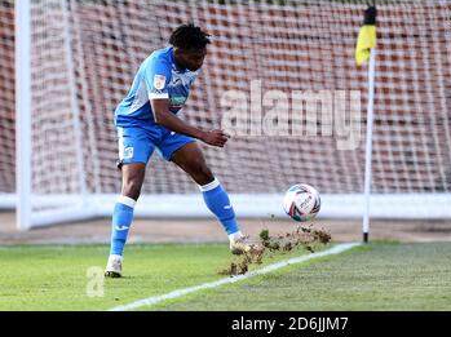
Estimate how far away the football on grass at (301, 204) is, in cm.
1962.5
